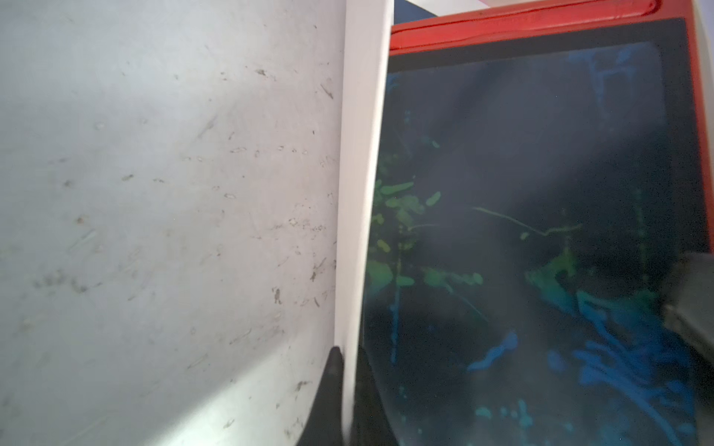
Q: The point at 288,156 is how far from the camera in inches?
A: It's roughly 4.8 inches from the lens.
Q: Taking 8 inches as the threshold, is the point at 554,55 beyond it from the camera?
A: nope
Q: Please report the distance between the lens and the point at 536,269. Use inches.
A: Roughly 4.5 inches.
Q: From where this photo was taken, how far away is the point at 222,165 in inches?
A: The depth is 4.1 inches.
